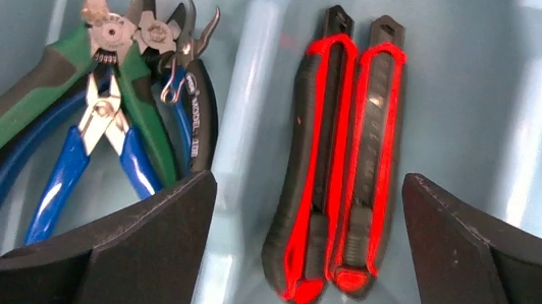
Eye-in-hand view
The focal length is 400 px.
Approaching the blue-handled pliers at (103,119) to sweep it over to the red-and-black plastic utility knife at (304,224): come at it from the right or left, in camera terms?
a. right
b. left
b

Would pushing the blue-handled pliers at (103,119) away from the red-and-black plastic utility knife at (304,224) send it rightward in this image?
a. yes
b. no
b

